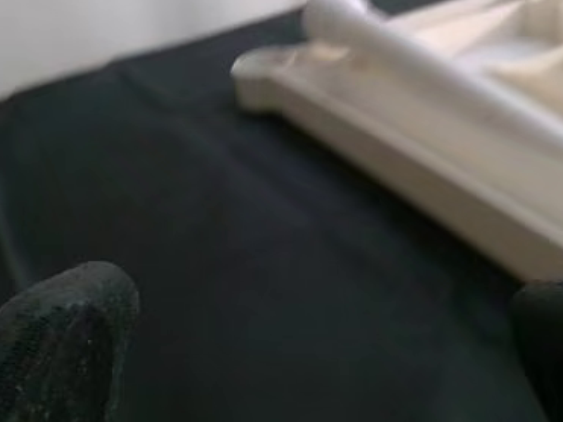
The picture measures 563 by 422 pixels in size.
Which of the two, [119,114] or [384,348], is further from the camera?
[119,114]

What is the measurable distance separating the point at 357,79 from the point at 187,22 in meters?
0.318

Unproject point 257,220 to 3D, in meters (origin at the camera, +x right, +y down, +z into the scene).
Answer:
(-0.014, 0.006, 0.372)

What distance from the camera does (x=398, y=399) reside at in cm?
24.7

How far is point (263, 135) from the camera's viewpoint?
472mm

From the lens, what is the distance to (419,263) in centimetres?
31.8

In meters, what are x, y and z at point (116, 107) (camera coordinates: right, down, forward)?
(-0.149, -0.094, 0.563)

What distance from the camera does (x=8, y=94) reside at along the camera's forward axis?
636 millimetres

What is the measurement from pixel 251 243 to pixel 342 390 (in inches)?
4.72

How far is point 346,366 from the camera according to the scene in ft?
0.871

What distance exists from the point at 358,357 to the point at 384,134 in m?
0.155

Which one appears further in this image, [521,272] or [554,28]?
[554,28]

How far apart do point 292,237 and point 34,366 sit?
0.287m

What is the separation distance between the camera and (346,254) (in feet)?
1.089

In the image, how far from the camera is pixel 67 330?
7.6 cm

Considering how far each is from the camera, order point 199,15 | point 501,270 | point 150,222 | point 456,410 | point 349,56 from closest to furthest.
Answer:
point 456,410, point 501,270, point 150,222, point 349,56, point 199,15

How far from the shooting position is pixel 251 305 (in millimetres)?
306

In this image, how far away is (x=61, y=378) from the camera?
0.072 metres

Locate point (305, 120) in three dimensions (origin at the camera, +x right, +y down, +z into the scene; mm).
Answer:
(19, -68, 468)

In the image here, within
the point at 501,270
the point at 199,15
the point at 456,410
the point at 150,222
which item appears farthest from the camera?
the point at 199,15

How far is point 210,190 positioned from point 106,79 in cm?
28.1

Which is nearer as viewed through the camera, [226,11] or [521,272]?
[521,272]

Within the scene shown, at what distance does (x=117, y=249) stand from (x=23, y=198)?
0.112m
